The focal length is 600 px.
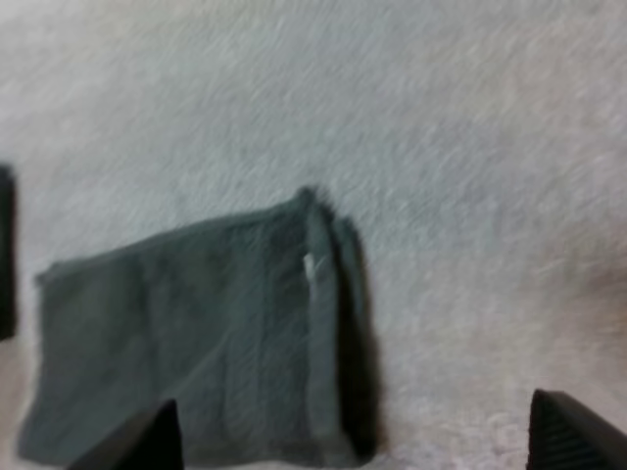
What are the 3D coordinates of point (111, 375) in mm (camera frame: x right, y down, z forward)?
(-147, 93, 422)

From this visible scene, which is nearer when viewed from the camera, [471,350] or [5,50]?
[471,350]

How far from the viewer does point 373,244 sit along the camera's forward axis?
0.319 m

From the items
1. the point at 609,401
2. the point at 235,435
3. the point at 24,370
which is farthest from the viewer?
the point at 24,370

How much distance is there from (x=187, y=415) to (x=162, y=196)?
0.151 meters

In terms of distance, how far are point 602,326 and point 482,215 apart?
0.071 metres

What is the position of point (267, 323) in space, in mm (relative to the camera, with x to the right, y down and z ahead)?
(-30, 46, 344)

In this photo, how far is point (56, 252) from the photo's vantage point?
476 millimetres

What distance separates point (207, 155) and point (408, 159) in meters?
0.146

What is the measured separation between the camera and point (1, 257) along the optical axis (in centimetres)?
47.4

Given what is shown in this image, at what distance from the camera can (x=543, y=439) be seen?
0.098 metres

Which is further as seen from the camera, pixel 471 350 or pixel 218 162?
pixel 218 162

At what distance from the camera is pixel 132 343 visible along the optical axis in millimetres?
410

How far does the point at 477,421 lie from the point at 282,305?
122 millimetres

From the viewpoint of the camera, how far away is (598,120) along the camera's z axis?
26.1cm

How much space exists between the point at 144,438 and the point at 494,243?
22.0 centimetres

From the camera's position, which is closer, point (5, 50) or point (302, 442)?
point (302, 442)

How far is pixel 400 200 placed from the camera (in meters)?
0.313

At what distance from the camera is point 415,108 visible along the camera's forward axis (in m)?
0.312

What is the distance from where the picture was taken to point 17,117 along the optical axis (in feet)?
1.690

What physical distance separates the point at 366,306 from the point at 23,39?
0.401 m

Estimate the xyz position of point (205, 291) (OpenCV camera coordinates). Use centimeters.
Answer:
(-7.3, 3.0, 37.7)

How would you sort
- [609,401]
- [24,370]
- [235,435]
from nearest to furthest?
[609,401]
[235,435]
[24,370]
